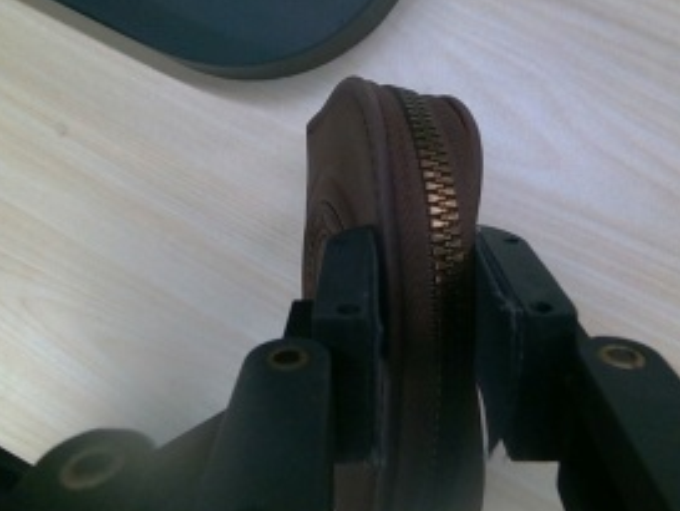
(1) The brown zip pouch at 394,175 vs the surface at 105,188: is the first one nearer the camera?
Solution: yes
(2) In terms of depth, which comes first from the camera: the surface at 596,405 or the surface at 215,103?
Solution: the surface at 596,405
(3) What's the depth to the surface at 666,355? In centimetres, please. A rough figure will do. Don't use digits.
Solution: twenty-three centimetres
(4) Where along the depth axis is the surface at 613,327, counting from the camera? In centimetres, please. A rough figure will do. Don't use digits.
Solution: twenty-three centimetres
(5) Which object has the greater depth, the surface at 56,260 or the surface at 601,46?
Solution: the surface at 56,260
(6) Measure how far the surface at 215,103 and the brown zip pouch at 394,175 are from each other. In centimetres, please. A rough figure will do. Don't use digits.
Solution: fifteen centimetres
